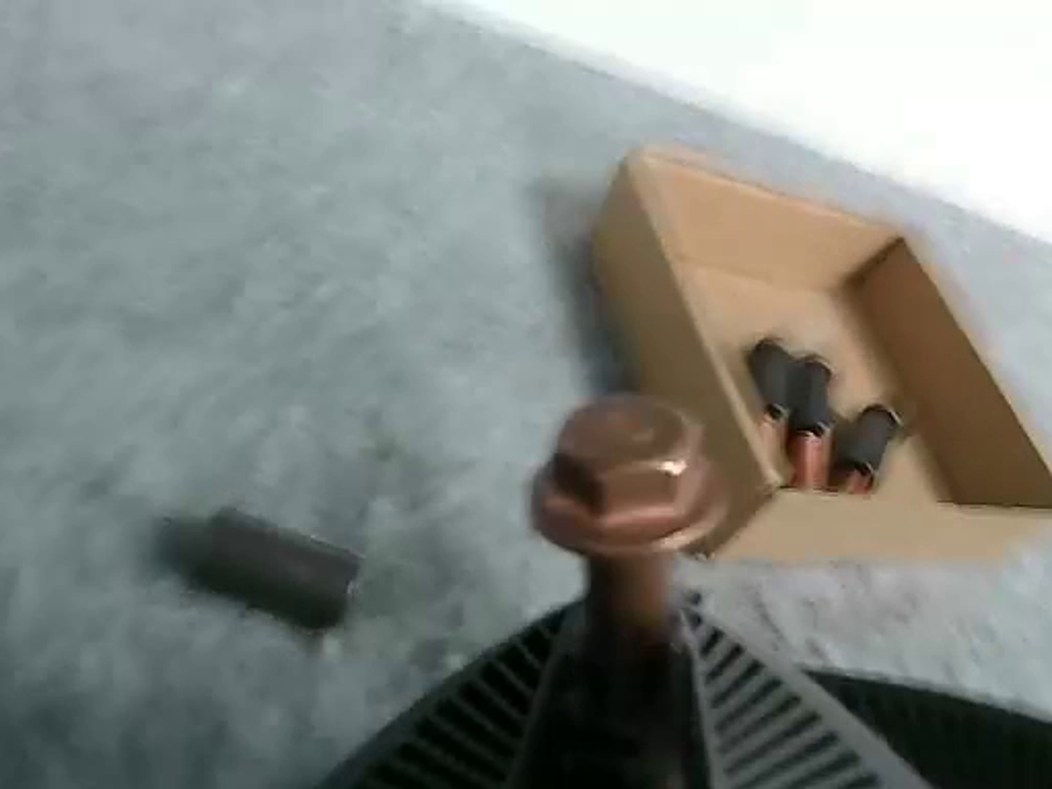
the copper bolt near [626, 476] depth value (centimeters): 10.3
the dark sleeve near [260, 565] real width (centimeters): 1.8
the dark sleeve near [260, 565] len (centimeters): 4.6
